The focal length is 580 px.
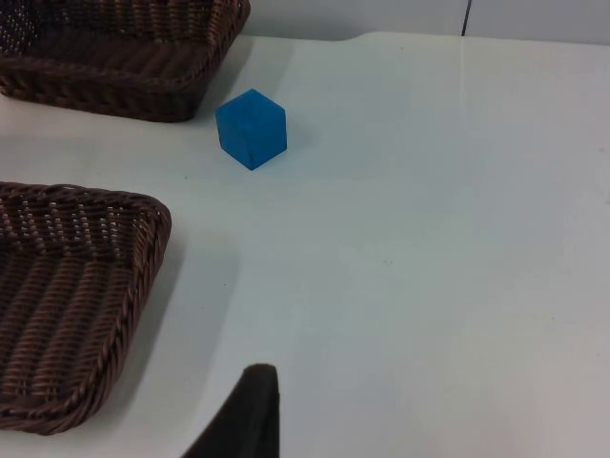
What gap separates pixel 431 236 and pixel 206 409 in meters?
0.24

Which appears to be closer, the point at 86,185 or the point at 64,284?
the point at 64,284

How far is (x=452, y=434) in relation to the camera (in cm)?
39.5

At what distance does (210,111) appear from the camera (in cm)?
63.6

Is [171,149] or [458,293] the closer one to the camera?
[458,293]

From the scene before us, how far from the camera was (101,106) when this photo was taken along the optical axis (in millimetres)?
618

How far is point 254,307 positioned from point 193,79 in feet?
0.79

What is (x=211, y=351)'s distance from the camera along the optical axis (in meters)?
0.44

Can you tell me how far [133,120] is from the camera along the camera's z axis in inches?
24.65

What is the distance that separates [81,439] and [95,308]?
0.10 m

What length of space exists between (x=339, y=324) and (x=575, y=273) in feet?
0.66

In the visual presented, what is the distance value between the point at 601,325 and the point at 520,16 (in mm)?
418

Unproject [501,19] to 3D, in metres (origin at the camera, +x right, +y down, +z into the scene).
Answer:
(0.238, -0.271, 0.705)

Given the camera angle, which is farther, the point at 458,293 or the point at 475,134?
the point at 475,134

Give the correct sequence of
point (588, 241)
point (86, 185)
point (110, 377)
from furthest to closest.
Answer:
1. point (86, 185)
2. point (588, 241)
3. point (110, 377)

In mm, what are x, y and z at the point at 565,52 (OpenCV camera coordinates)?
(313, -231, 701)

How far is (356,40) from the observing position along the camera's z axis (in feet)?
2.38

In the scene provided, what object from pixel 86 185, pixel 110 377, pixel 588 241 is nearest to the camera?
pixel 110 377

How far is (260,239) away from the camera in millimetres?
512

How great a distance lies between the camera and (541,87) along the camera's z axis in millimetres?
654

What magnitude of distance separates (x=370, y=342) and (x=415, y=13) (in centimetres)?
45.4

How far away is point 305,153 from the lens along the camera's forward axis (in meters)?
0.59

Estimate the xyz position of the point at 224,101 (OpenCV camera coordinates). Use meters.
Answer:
(-0.088, -0.160, 0.647)
